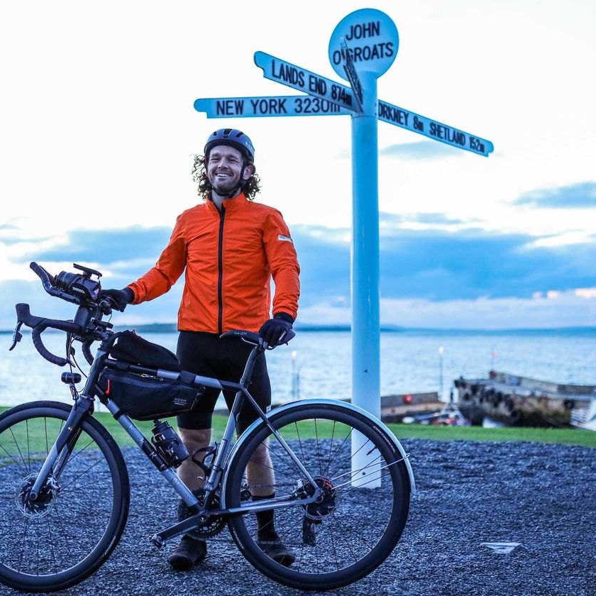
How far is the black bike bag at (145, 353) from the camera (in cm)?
304.9
